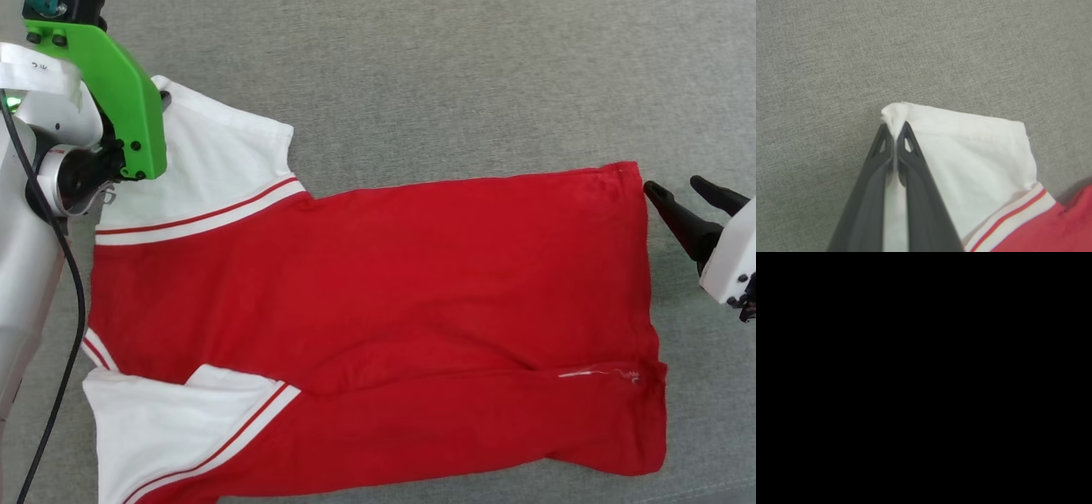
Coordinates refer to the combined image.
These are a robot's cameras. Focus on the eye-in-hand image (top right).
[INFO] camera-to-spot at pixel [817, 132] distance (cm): 11.5
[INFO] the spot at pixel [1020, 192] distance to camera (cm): 15.2
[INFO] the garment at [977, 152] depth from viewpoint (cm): 14.4
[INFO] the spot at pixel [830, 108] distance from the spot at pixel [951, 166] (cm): 8.8
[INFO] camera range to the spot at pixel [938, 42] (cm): 14.6
